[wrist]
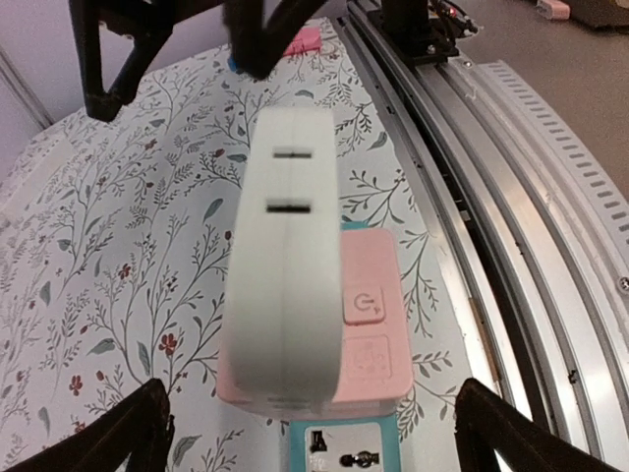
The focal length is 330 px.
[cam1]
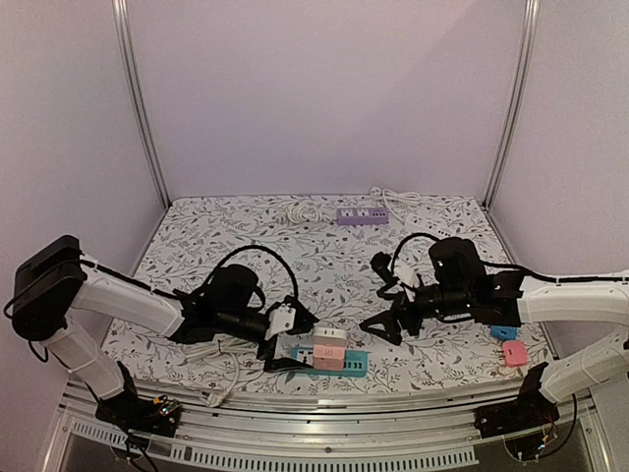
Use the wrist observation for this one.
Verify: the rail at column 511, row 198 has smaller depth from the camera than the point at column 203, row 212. Yes
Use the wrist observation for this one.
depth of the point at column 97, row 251 About 27.7 cm from the camera.
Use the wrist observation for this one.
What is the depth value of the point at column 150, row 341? That's 20.9 cm.
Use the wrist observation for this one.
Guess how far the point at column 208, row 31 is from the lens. Somewhere near 54.5 cm.
